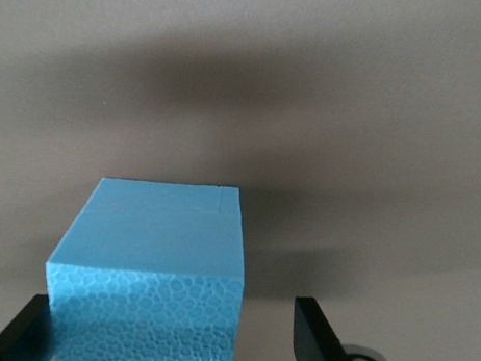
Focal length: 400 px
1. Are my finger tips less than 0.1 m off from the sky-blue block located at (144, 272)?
Yes
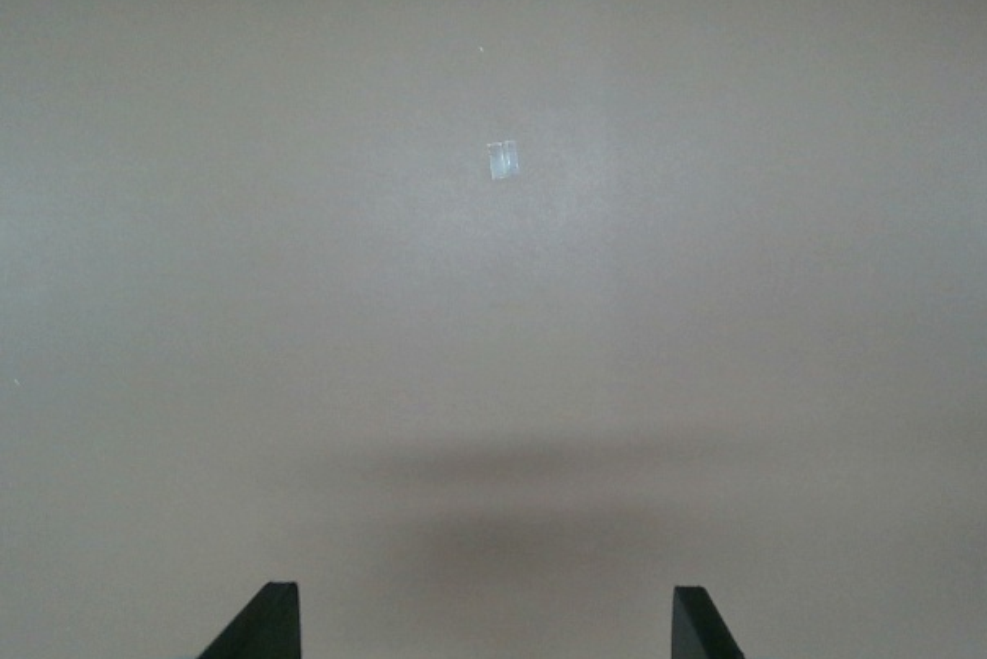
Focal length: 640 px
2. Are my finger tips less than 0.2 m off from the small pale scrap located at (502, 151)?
No
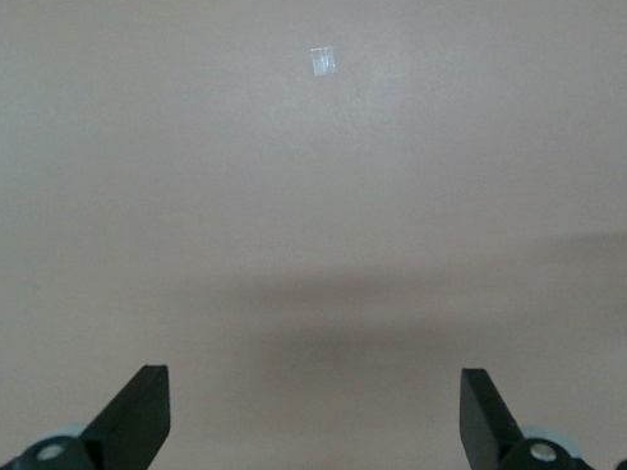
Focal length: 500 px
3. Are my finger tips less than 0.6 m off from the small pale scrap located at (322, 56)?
Yes
